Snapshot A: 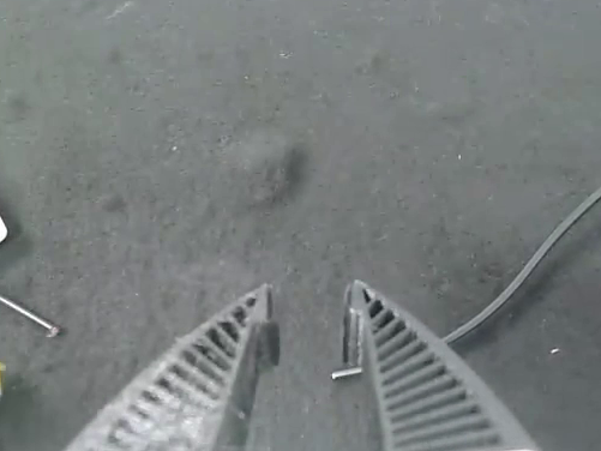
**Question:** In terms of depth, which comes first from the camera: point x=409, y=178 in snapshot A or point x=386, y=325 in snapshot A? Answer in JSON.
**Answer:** {"value": "point x=386, y=325 in snapshot A"}

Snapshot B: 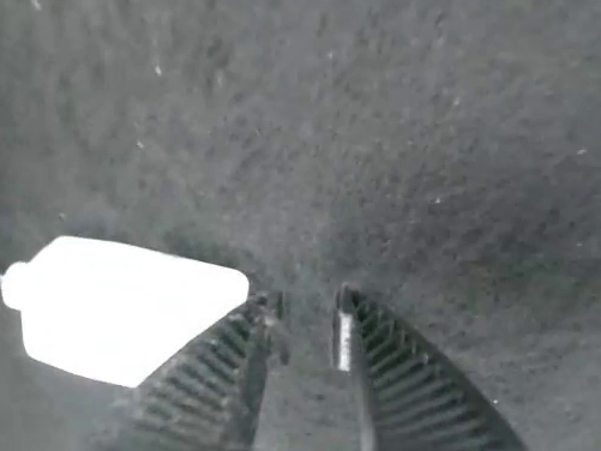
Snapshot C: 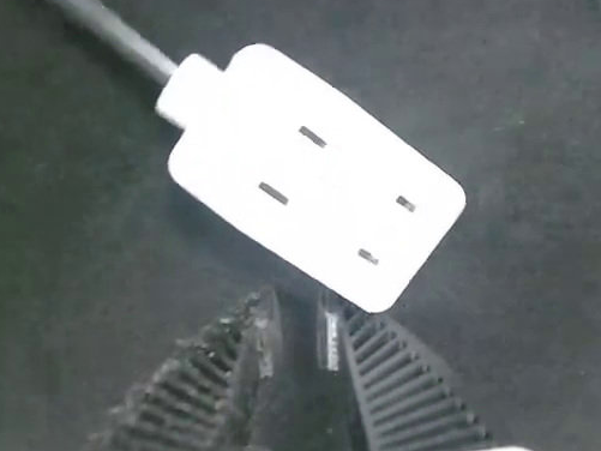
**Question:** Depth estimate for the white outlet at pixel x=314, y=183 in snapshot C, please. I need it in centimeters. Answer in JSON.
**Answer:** {"value_cm": 10.1}

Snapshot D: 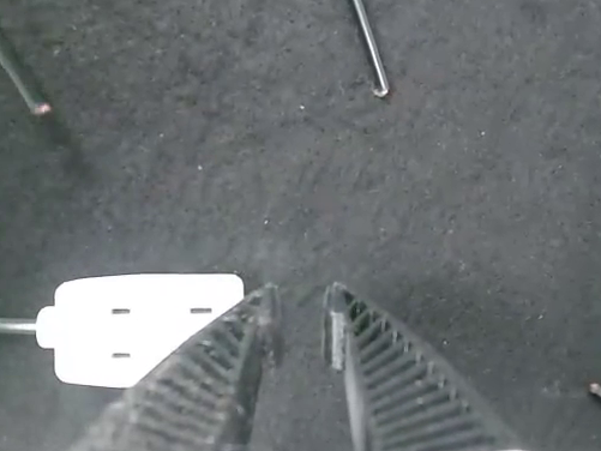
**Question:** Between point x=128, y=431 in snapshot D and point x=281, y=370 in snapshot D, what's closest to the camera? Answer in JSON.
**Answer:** {"value": "point x=128, y=431 in snapshot D"}

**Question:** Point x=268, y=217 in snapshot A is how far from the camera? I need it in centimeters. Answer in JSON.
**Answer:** {"value_cm": 22.1}

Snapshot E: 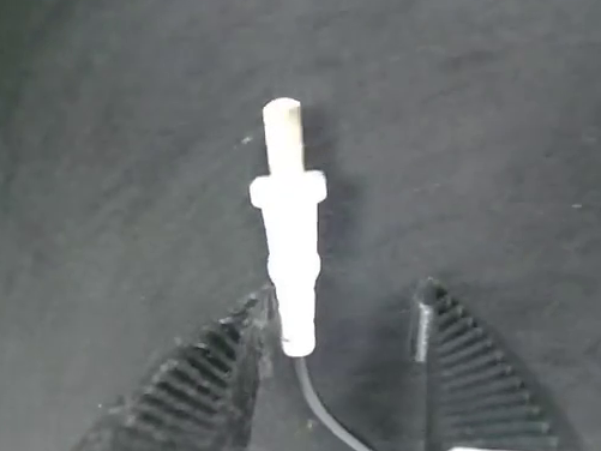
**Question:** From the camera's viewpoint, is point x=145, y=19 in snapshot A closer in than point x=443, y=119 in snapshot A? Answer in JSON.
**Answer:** {"value": false}

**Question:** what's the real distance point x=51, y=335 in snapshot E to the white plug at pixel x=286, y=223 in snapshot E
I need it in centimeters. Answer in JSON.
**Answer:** {"value_cm": 6.8}

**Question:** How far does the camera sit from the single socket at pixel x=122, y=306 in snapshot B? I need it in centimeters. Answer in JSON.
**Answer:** {"value_cm": 13.7}

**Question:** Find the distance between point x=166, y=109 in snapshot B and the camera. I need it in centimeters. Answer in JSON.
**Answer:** {"value_cm": 12.0}

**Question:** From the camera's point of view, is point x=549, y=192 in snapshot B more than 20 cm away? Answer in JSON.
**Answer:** {"value": false}

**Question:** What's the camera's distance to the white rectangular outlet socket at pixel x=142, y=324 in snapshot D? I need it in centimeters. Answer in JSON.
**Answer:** {"value_cm": 15.9}

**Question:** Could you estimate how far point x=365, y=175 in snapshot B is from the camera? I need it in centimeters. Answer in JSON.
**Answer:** {"value_cm": 12.2}

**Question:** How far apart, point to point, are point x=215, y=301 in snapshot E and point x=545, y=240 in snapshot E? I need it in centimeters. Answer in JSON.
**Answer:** {"value_cm": 8.4}

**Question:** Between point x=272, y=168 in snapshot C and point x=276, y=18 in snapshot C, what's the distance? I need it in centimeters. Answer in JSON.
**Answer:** {"value_cm": 3.1}

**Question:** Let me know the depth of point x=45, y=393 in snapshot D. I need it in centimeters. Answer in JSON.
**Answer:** {"value_cm": 16.5}

